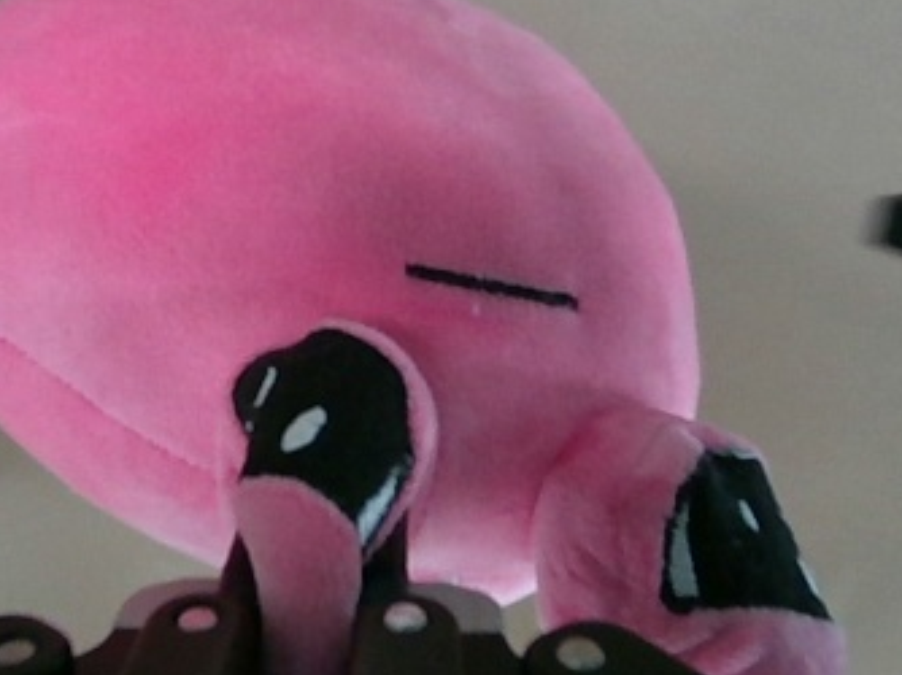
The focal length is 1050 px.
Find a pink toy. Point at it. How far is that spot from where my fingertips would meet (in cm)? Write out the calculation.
Where the fingertips would meet: pixel (326, 580), depth ≈ 16.4 cm
Pink toy: pixel (279, 238), depth ≈ 19.2 cm
Forward = object depth - fingertip depth = 19.2 - 16.4 = 2.8 cm
Right of the fingertips ≈ -1.0 cm
Down from the fingertips ≈ -5.2 cm
Straight-line distance = √(forward² + right² + down²) = √(2.8² + (-1.0)² + (-5.2)²) = 6.0 cm
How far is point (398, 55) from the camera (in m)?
0.21
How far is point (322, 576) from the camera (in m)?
0.13
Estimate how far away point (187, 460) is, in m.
0.19
